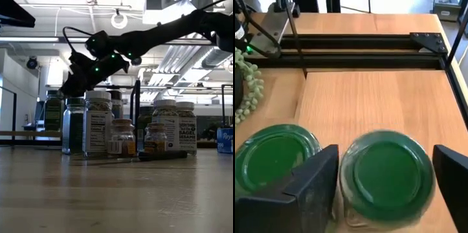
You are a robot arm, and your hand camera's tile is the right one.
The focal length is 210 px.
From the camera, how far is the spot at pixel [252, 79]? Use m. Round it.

0.31 meters

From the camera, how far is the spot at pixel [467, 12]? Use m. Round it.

0.22 meters

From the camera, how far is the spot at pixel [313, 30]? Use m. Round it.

0.43 meters

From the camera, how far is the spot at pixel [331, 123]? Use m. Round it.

0.24 meters

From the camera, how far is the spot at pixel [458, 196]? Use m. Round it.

0.08 meters

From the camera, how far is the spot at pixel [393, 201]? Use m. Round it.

0.09 meters

